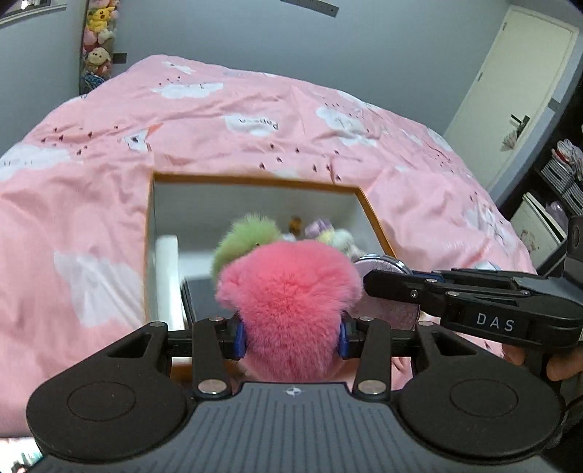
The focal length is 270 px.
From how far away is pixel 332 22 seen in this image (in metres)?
1.509

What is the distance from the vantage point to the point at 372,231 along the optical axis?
0.380m

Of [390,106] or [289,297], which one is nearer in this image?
[289,297]

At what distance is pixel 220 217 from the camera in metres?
0.369

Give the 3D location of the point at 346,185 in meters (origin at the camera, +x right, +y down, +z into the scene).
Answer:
(0.079, -0.085, 0.391)

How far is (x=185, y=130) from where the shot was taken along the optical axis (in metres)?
0.537

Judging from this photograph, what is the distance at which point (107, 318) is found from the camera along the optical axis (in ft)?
0.803

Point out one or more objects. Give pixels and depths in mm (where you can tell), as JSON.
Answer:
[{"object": "white block", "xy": [168, 269], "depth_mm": 272}, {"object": "fluffy pink-and-green plush toy", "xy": [287, 305], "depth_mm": 115}, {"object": "pink cloud-print duvet", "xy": [218, 120], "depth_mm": 628}, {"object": "mirror", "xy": [386, 309]}]

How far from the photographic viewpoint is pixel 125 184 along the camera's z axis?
36.1cm

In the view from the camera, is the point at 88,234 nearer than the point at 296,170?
Yes

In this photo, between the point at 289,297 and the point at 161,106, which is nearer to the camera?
the point at 289,297

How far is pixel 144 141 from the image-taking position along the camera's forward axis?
0.475m

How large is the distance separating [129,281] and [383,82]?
2.335 m

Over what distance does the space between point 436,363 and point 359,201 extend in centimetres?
35.7

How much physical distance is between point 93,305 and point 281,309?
10.24 inches

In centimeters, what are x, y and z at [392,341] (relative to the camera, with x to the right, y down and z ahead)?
(3.6, 3.5, 8.8)

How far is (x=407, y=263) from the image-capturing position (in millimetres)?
437

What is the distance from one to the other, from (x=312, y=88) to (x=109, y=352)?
1.175 metres
